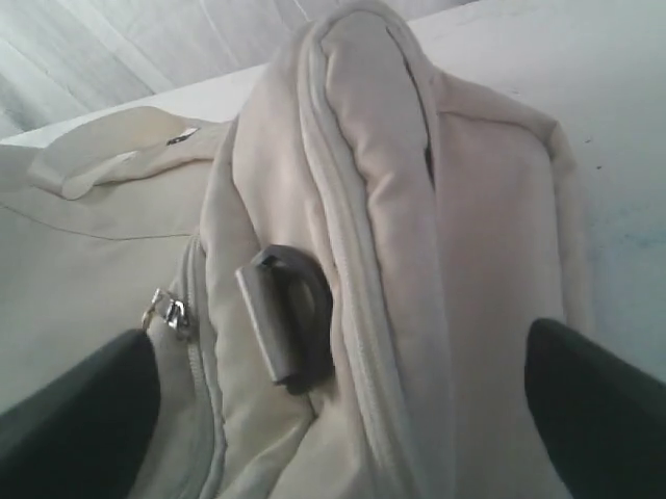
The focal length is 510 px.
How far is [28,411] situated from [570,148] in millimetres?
330

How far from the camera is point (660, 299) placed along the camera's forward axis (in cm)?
25.3

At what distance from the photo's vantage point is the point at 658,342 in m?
0.242

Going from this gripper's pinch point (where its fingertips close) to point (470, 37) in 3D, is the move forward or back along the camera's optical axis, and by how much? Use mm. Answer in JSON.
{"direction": "forward", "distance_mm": 353}

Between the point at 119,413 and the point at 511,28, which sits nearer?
the point at 119,413

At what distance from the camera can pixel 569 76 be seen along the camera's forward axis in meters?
0.380

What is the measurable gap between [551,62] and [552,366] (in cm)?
35.4

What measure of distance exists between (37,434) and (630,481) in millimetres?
92

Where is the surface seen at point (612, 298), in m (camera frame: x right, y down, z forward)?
(0.144, 0.037, 0.265)

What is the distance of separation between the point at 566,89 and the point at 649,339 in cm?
19.9

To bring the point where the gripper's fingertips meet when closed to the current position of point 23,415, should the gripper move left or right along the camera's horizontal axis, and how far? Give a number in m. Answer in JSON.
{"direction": "left", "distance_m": 0.052}

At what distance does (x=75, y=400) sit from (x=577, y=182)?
0.302 meters

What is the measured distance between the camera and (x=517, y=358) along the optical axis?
0.248m

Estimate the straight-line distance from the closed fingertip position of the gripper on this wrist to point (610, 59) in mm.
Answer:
354

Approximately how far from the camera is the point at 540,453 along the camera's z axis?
224mm

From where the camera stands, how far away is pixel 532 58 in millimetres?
413

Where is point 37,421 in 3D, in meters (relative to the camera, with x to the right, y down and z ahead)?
(-0.046, 0.030, 0.081)

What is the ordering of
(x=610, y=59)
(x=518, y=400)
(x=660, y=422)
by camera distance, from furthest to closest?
(x=610, y=59) > (x=518, y=400) > (x=660, y=422)

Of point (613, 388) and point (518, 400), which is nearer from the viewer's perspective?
point (613, 388)

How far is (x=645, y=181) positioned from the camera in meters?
0.297

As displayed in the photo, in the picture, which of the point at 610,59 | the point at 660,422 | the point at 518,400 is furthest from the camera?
the point at 610,59

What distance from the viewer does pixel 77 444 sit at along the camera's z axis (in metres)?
0.088

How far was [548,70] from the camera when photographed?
0.395m

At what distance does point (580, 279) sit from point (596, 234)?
1.27 inches

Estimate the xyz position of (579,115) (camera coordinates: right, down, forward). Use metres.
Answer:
(0.168, -0.076, 0.353)

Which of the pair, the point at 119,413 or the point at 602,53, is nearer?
the point at 119,413

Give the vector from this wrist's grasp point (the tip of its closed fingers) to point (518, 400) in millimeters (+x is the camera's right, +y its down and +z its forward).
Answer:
(85, 47, 119)
